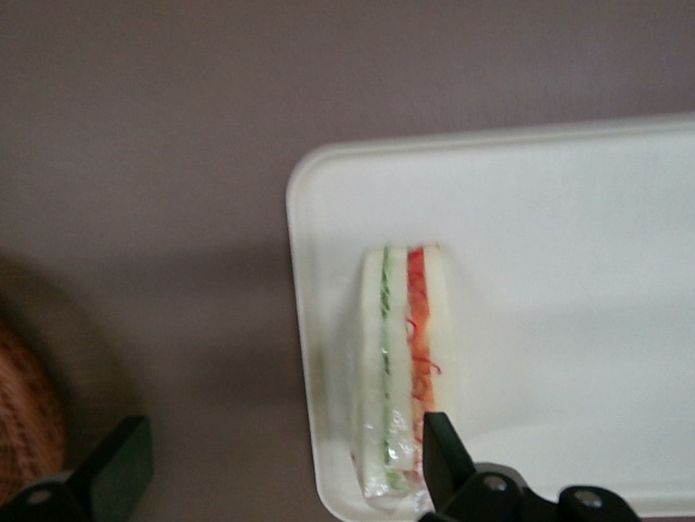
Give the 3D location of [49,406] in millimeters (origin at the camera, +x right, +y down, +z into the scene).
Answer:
(-198, 97, 306)

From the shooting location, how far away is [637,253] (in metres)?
0.303

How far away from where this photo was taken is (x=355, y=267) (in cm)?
31.5

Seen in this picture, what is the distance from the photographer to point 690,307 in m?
0.307

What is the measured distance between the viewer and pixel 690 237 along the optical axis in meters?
0.299

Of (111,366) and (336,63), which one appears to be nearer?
(336,63)

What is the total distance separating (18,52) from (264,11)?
0.544ft

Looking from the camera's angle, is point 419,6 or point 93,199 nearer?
point 419,6

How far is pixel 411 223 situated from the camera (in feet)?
1.012

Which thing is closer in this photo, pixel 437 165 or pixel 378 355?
pixel 378 355

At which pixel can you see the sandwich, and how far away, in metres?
(400, 371), 0.250 metres

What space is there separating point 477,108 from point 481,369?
174 millimetres

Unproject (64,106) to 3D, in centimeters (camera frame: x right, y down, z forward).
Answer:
(-19.0, -10.4, 31.1)

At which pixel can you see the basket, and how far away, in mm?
[4,418], 282 mm

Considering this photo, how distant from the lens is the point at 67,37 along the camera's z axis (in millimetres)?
304

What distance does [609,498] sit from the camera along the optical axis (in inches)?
3.78

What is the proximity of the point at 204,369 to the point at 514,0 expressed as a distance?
318 mm

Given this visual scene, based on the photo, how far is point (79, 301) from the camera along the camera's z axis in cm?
33.2

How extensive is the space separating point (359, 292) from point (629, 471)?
0.232m
